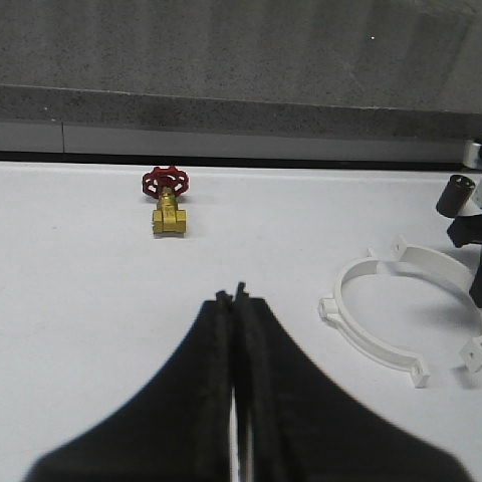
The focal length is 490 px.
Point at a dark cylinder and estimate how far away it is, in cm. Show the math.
Position in the image: (461, 186)
Opposite edges: (445, 215), (465, 177)
Size in pixels = √((465 − 445)² + (215 − 177)²) = 43 px
Actual size ≈ 5.1 cm
Distance = focal length × actual size / size in pixels = 490 × 5.1 / 43 = 58.1 cm
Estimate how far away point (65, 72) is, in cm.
56.2
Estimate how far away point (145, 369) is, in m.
0.394
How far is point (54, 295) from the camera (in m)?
0.438
